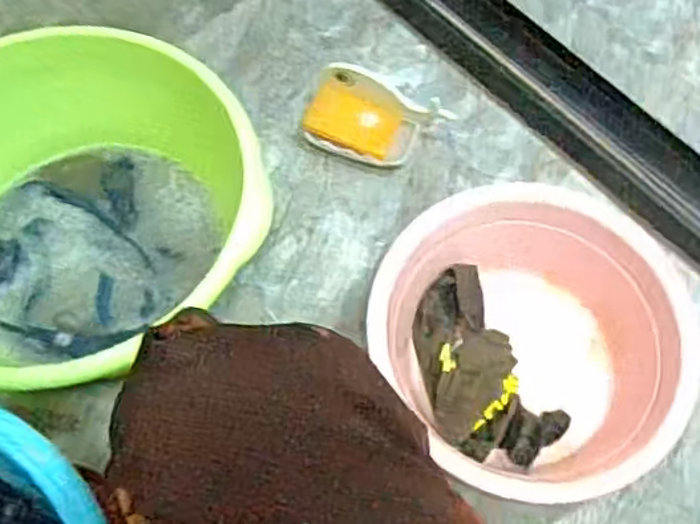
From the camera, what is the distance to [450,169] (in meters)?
0.926

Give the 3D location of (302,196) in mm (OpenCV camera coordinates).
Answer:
(-55, -75, 908)

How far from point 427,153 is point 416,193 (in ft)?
0.167

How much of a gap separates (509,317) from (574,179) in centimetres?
19.3

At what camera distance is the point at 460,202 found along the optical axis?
2.510 feet

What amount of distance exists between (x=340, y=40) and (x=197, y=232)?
332mm

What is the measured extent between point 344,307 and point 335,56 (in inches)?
13.48

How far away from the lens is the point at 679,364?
71.3 cm

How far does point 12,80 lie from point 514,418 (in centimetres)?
64.4

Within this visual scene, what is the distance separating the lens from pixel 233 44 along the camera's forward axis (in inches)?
40.15

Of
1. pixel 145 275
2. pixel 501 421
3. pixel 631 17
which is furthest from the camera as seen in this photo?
pixel 631 17

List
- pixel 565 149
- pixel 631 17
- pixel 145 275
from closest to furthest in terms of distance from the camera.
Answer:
pixel 145 275 → pixel 565 149 → pixel 631 17

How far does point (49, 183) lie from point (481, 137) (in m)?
0.502

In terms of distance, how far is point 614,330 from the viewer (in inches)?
32.34

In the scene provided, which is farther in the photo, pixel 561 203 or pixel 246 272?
pixel 246 272

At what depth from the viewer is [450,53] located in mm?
994

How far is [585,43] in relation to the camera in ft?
3.314

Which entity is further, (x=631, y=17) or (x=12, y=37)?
(x=631, y=17)

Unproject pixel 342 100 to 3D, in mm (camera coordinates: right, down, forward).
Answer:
(-9, -189, 913)

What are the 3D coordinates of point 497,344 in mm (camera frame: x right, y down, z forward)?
(147, 82, 770)

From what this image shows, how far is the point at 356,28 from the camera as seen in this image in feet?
3.324

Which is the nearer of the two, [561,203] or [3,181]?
[561,203]

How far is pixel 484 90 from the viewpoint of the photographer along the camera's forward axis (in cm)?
97.1
